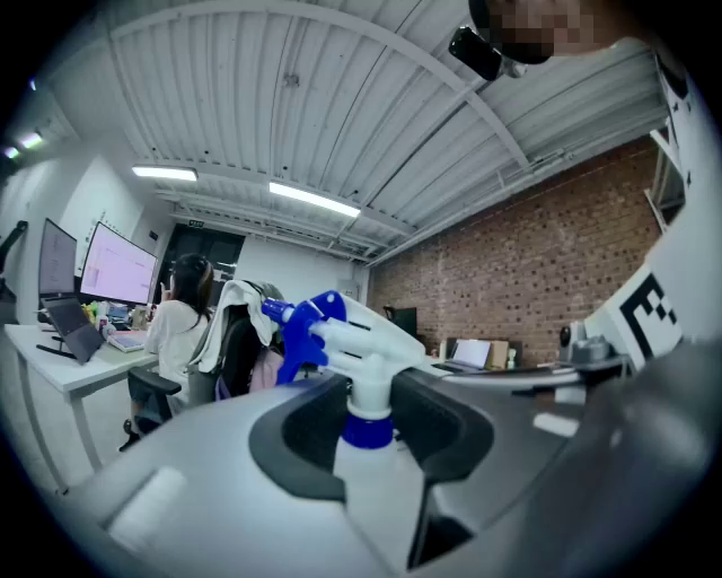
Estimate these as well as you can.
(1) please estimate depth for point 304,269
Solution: That's 335 cm.
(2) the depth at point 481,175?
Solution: I'd say 153 cm.
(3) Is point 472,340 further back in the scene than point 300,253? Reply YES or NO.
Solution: NO
